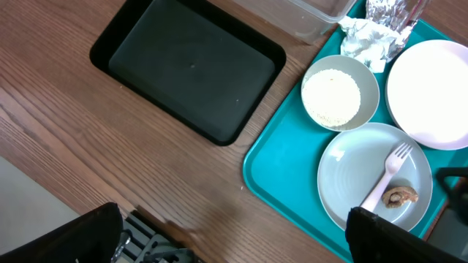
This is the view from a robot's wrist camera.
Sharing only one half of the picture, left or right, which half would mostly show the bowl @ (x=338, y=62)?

right

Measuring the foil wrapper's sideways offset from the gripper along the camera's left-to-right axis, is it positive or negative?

positive

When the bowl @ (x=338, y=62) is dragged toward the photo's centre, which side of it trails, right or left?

right

